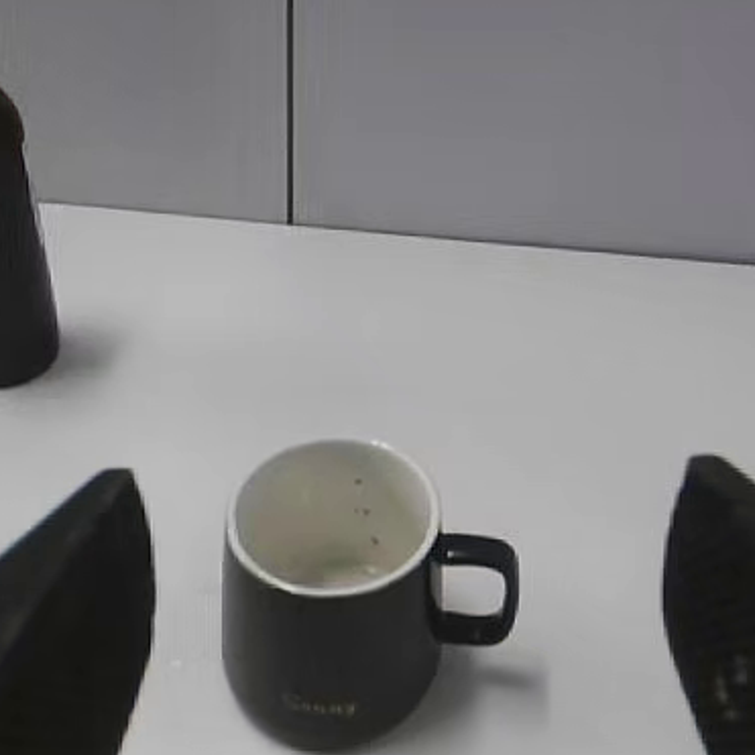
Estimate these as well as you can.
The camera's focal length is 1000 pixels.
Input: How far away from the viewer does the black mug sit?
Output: 0.336 m
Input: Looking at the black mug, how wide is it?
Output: 0.105 m
